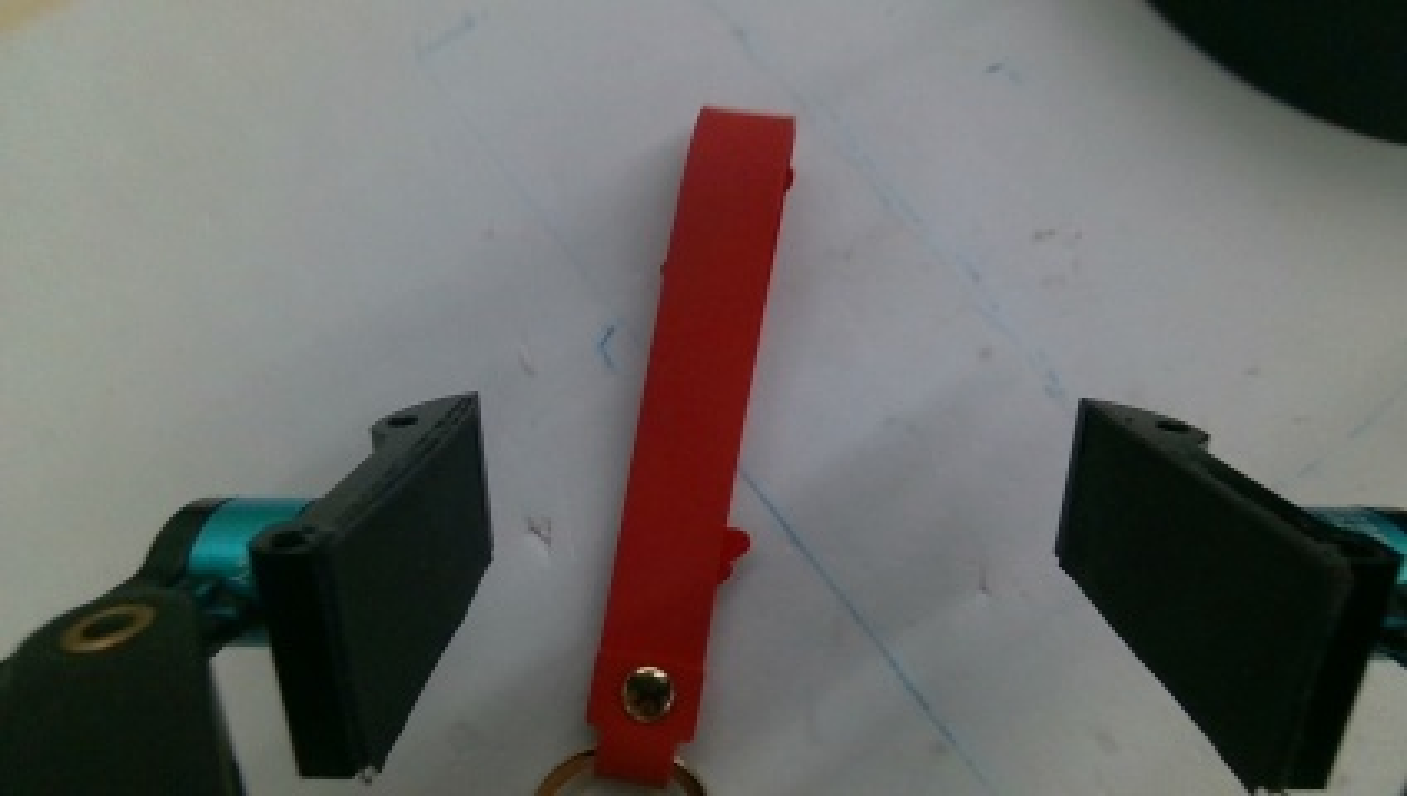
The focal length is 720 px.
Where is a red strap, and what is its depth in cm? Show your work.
Pixel: (675, 548)
Endpoints: (638, 438), (736, 455)
Size in the image = sqrt((736 - 638)**2 + (455 - 438)**2) = 99 px
Physical size ~ 1.6 cm
Depth = focal length * physical size / size in the image = 720 * 1.6 / 99 = 11.6 cm
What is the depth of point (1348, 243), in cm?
13.6
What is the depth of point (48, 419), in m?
0.119
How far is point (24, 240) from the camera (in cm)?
12.6
